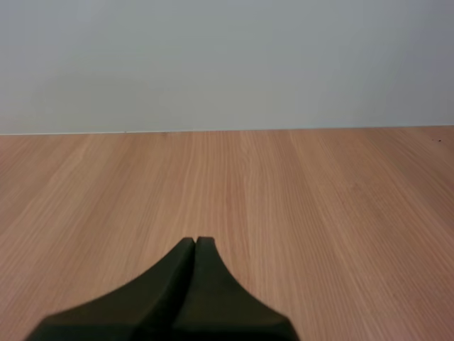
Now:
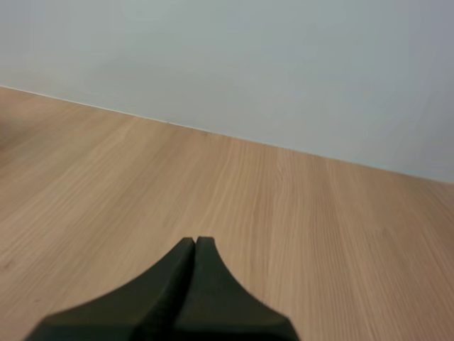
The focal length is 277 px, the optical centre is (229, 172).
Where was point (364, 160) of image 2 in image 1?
[325, 123]
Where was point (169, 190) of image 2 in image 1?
[137, 199]
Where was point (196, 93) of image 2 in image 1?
[145, 96]
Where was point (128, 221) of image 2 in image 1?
[101, 240]
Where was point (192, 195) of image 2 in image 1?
[162, 198]
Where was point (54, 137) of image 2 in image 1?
[8, 175]
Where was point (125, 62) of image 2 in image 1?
[64, 81]
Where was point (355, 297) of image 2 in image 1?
[337, 256]
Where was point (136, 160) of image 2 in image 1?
[99, 178]
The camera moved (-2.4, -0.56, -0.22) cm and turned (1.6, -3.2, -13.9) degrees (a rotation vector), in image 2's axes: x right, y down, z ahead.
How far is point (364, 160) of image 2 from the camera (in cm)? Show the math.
Match in image 1: (325, 123)
Lens distortion: small
Without the rotation = (325, 123) rotated by (-1.6, 3.2, 13.9) degrees = (350, 157)
Shift in x = 350 - 364 = -14 px
Pixels from centre = 350 - 229 = 121 px
Depth = (focal length * move right - pixels from centre * move ahead) / shift = (277 * (-2.4) - 121 * (-0.22)) / (-14) = (-664.8 - (-26.62)) / (-14) = -638.18 / (-14) = 45.6 cm
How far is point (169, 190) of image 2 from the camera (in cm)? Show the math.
Match in image 1: (137, 199)
Lens distortion: small
Without the rotation = (137, 199) rotated by (-1.6, 3.2, 13.9) degrees = (149, 185)
Shift in x = 149 - 169 = -20 px
Pixels from centre = 149 - 229 = -80 px
Depth = (focal length * move right - pixels from centre * move ahead) / shift = (277 * (-2.4) - (-80) * (-0.22)) / (-20) = (-664.8 - 17.6) / (-20) = -682.4 / (-20) = 34.1 cm
